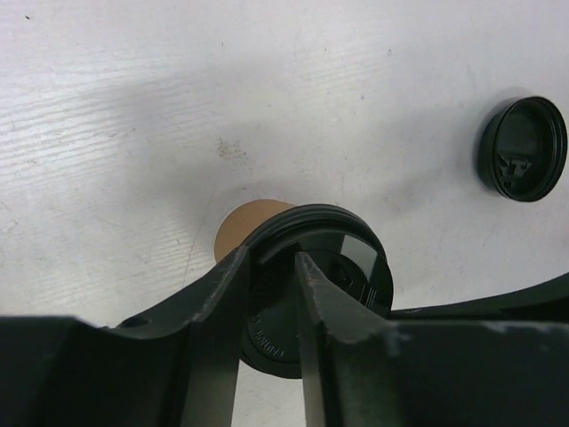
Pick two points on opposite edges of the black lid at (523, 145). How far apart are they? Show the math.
Actual span ≈ 8.9 cm
Edges: (517, 200), (529, 98)
Apparent span = √((529 - 517)² + (200 - 98)²) = 103 px
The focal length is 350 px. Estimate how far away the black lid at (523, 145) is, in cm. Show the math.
Distance from the camera = focal length · actual span / apparent span = 350 · 8.9 / 103 = 30.2 cm
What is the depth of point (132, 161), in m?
0.21
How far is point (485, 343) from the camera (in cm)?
3.2
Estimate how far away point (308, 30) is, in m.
0.23
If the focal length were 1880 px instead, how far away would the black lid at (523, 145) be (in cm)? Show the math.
Distance from the camera = focal length · actual span / apparent span = 1880 · 8.9 / 103 = 162.4 cm
